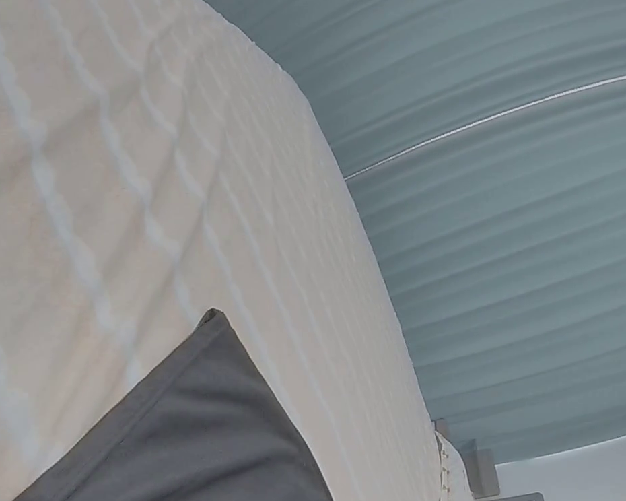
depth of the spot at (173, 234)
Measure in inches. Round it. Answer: approx. 11 in
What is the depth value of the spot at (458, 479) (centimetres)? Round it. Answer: approx. 119 cm
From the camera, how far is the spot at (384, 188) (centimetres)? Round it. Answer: approx. 169 cm
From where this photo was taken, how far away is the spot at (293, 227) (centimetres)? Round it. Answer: approx. 57 cm
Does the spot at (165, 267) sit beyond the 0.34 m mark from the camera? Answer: no
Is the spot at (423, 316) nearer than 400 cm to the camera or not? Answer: yes
